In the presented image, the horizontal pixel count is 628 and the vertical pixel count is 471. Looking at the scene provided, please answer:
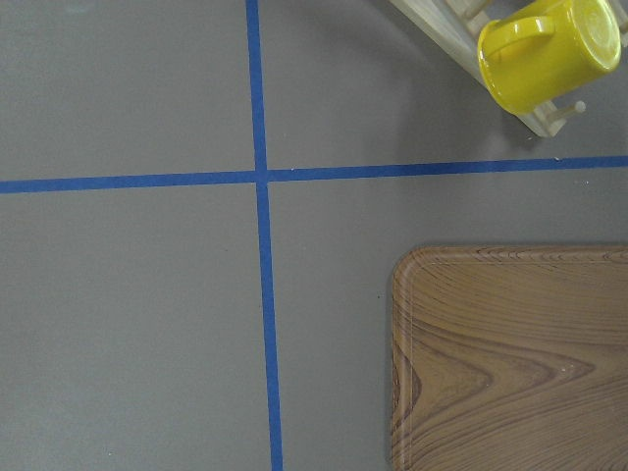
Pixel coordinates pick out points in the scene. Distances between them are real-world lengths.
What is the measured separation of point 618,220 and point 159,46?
432mm

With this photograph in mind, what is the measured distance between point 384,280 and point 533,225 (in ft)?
0.472

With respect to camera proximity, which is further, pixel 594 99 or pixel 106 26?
pixel 594 99

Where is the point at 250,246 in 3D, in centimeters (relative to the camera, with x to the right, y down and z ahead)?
(-5.4, 0.8, 38.9)

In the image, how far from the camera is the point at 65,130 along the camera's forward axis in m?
0.372

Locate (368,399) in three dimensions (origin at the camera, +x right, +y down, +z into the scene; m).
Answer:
(0.048, 0.144, 0.405)

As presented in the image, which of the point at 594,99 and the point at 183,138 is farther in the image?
the point at 594,99

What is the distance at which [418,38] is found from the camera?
1.285 feet

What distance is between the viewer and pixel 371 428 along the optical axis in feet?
1.333

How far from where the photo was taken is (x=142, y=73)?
0.375 metres

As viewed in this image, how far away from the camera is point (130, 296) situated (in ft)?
1.258

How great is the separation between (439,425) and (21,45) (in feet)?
1.545

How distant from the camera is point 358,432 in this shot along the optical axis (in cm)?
40.6

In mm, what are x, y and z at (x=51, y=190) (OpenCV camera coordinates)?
(-216, -38, 374)

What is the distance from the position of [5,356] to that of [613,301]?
0.526 metres

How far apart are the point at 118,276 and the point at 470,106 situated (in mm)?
335

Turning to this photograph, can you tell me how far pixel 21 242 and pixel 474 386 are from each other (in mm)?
401

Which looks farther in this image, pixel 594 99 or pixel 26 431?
pixel 594 99

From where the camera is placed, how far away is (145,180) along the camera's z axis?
37.9 cm

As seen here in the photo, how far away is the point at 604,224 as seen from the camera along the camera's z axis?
1.359 feet

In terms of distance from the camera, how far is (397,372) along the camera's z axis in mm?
393
